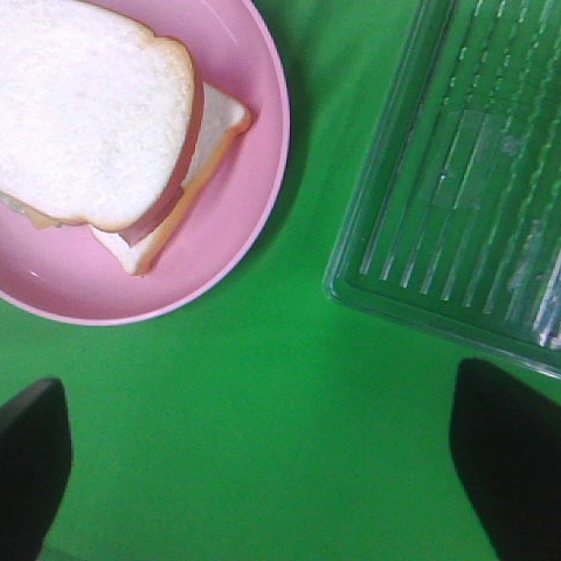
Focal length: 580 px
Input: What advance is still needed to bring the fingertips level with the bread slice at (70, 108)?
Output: around 7 in
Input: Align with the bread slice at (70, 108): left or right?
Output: left
